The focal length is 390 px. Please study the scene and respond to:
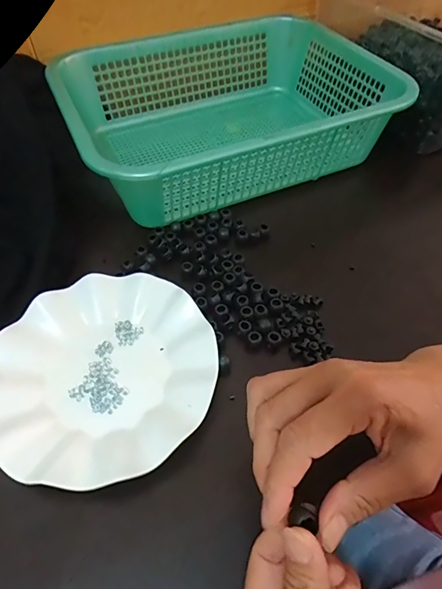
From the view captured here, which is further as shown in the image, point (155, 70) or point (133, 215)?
point (155, 70)

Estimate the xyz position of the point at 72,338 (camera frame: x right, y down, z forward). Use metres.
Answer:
(-0.133, 0.040, 0.352)

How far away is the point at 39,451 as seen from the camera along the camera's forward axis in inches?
11.39

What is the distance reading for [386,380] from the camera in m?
0.210

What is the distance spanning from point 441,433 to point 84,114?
54.4cm

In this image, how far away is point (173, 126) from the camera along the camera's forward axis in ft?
1.891

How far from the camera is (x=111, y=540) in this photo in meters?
0.270

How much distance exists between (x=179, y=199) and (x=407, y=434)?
12.11 inches

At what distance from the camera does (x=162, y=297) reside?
37.1cm

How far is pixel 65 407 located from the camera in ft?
1.040

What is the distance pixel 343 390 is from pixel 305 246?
272mm

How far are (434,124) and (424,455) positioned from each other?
460mm

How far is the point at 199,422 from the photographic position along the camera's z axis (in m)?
0.300

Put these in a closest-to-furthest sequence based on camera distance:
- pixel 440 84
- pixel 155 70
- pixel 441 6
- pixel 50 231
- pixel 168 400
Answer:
pixel 168 400 < pixel 50 231 < pixel 440 84 < pixel 155 70 < pixel 441 6

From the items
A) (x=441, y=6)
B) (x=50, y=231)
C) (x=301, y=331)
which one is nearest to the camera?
(x=301, y=331)

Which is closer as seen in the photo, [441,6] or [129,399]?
[129,399]

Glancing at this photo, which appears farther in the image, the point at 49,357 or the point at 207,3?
the point at 207,3

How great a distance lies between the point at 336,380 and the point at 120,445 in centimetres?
17.6

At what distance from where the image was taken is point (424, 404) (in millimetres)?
214

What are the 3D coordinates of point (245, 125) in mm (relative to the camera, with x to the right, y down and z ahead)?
(35, -249, 578)

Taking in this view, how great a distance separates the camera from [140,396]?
1.072 ft

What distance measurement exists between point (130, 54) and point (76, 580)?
579mm

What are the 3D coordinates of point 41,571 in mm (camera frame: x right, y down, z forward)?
(-118, 183, 259)
